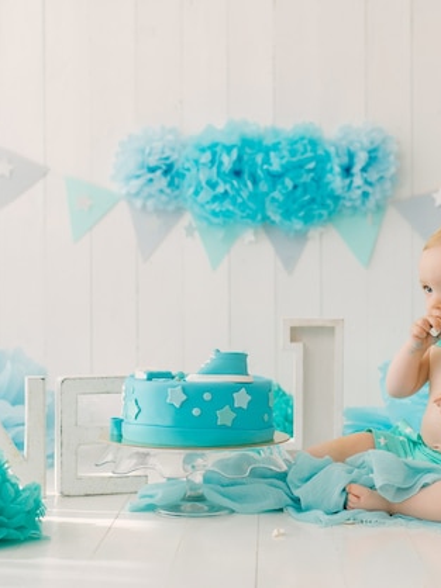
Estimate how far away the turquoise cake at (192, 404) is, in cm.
194.5
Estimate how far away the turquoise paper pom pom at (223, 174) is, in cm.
294.5
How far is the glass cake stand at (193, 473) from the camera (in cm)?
206.1
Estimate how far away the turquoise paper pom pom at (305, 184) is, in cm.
294.5
